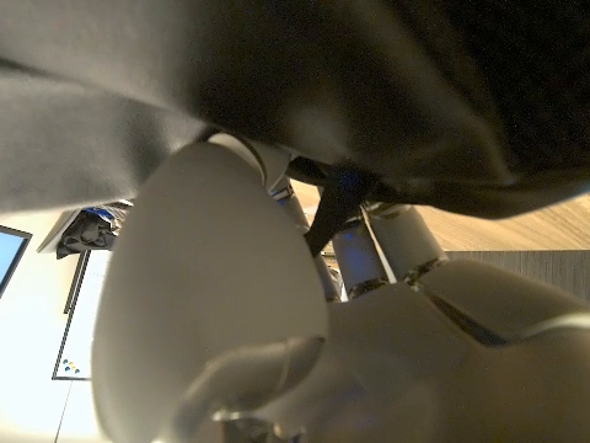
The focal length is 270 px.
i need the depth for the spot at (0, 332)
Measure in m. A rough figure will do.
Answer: 1.5 m.
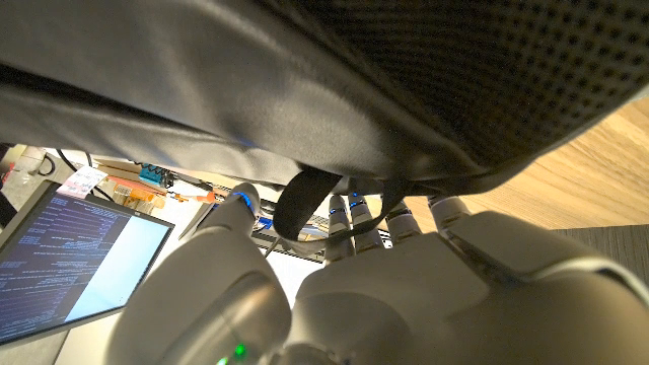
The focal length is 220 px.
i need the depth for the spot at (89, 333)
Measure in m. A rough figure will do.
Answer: 1.7 m.
